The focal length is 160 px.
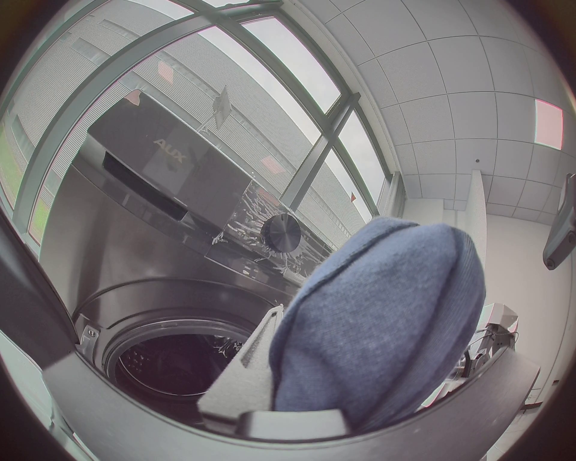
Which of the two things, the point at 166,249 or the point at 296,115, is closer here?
the point at 166,249

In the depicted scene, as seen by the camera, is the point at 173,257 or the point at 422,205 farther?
the point at 422,205

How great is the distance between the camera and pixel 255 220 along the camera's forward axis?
21.0 centimetres

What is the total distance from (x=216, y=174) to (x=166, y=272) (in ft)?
0.437

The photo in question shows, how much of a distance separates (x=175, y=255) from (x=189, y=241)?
0.025 meters

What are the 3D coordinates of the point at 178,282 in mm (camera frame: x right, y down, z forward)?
(-138, 65, 167)

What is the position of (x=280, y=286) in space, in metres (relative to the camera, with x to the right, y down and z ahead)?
(-0.011, 0.092, 0.248)

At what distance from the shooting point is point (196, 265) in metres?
0.174

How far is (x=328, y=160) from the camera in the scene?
4.561ft

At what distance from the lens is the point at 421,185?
2.053 meters

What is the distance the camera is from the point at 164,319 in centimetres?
15.9

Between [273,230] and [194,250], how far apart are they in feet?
0.347

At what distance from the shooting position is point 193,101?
2.303ft

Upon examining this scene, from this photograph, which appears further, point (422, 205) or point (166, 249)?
point (422, 205)

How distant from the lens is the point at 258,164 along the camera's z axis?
1.055 m

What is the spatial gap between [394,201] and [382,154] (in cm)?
77.0

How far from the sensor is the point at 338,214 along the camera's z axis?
5.321 feet

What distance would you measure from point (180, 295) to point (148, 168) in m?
0.159

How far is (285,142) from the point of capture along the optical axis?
45.10 inches

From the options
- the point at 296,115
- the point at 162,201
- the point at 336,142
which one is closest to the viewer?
the point at 162,201

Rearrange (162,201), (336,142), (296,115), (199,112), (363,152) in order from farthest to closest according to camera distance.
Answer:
(363,152) > (336,142) > (296,115) > (199,112) > (162,201)

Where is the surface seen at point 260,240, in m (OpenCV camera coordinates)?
(-0.037, 0.013, 0.214)

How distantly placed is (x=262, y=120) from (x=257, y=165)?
35.8 cm
